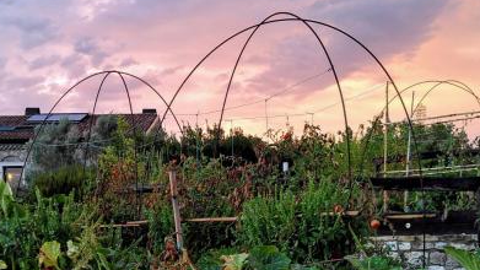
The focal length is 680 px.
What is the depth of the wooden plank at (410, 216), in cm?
419.7
